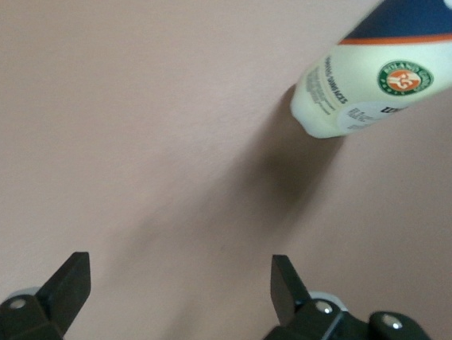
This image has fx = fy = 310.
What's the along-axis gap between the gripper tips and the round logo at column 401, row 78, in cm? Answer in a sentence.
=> The forward offset of the round logo at column 401, row 78 from the gripper's fingertips along the gripper's pointing direction is 3.2 cm.
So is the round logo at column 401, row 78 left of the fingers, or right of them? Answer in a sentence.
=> Relative to the gripper, the round logo at column 401, row 78 is on the right.
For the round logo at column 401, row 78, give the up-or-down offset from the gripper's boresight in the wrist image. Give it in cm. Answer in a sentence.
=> For the arm to point straight at the round logo at column 401, row 78, its up/down shift in the gripper's own frame is 10.7 cm up.
